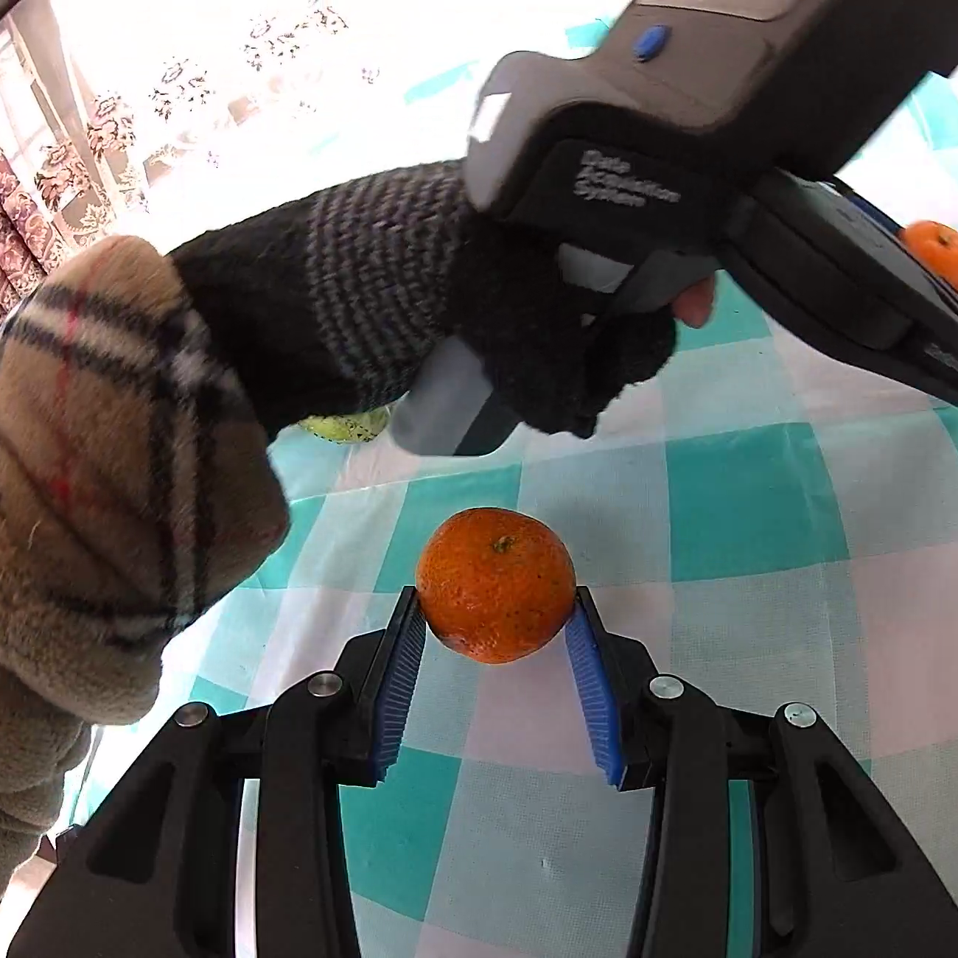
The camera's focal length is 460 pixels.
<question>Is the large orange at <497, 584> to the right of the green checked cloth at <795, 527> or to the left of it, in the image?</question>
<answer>left</answer>
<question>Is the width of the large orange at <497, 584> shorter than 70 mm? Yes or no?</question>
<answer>Yes</answer>
